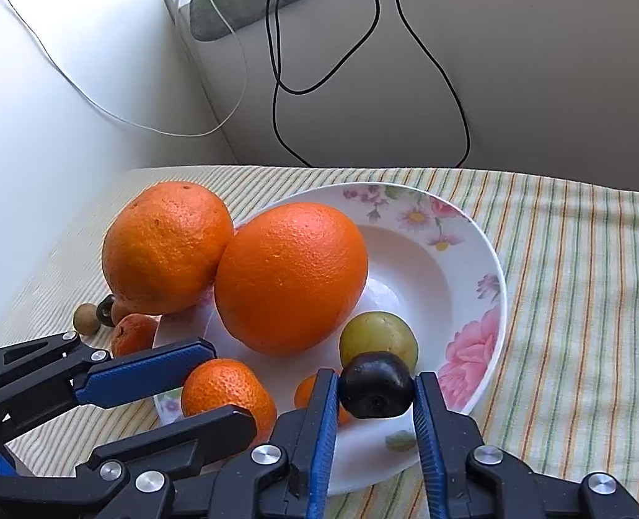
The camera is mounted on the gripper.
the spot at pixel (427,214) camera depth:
199 mm
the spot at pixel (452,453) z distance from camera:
75 mm
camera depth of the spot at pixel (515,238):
204 mm
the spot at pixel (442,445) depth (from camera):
78 mm
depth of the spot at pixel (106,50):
442 mm
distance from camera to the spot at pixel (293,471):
74 mm
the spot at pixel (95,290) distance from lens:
319 mm
